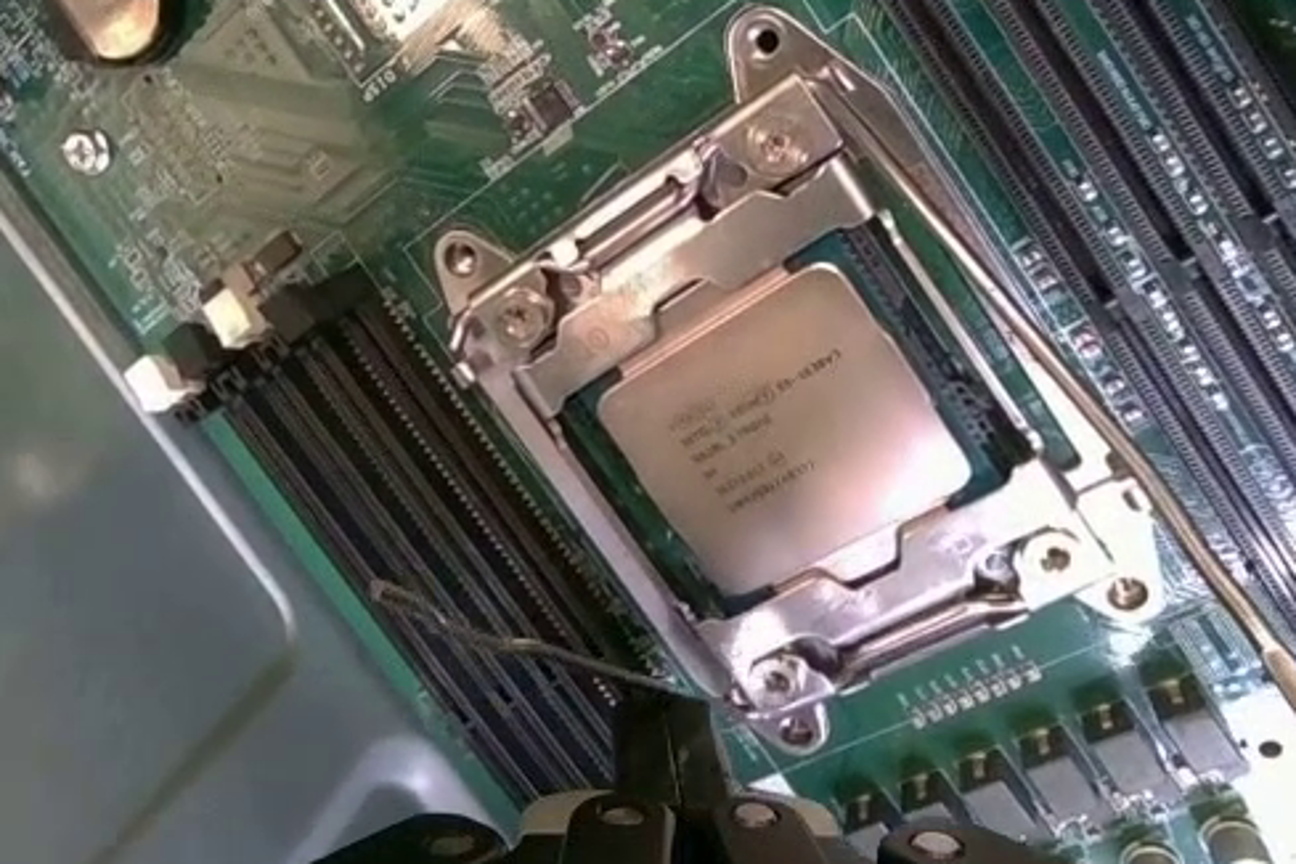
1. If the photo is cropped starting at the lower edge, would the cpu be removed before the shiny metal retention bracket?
yes
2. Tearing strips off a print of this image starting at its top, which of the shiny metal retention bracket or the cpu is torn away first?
the shiny metal retention bracket
